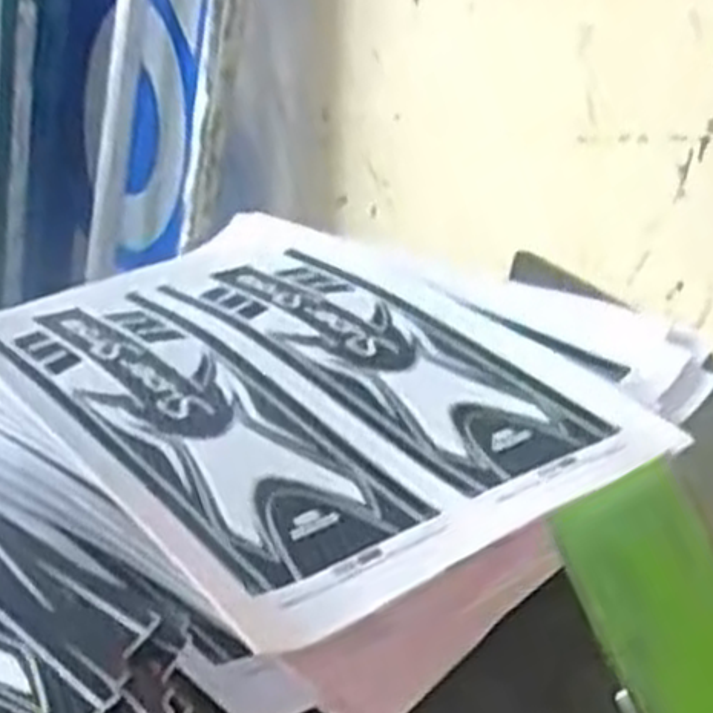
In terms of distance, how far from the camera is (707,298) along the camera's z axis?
1198 millimetres

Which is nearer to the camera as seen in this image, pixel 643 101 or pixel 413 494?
pixel 413 494

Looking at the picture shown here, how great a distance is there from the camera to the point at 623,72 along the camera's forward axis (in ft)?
3.92

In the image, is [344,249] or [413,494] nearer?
[413,494]

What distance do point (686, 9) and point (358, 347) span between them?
721mm

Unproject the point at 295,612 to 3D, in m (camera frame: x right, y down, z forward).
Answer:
(-0.022, 0.093, 0.423)

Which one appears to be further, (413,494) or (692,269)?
(692,269)

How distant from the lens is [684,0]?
1.15 meters

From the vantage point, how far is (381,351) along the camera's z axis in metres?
0.59

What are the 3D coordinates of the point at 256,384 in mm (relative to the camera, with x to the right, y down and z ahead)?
(-48, 13, 567)

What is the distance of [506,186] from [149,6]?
64.5cm

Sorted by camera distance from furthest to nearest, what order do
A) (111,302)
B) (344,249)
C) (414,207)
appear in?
(414,207), (344,249), (111,302)

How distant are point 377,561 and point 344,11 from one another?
142.5 cm

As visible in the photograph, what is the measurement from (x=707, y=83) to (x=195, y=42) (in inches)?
32.17

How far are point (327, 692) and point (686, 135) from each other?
87.1 cm

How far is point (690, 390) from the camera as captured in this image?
56.6 cm

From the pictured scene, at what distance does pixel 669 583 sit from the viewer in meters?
0.14

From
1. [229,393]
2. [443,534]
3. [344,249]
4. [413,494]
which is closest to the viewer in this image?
[443,534]

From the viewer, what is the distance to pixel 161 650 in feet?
1.25

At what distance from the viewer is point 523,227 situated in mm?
1451

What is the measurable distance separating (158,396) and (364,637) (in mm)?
162

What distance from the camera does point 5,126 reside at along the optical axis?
8.184ft

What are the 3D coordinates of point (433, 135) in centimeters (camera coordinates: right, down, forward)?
(10.7, -30.7, 165.4)
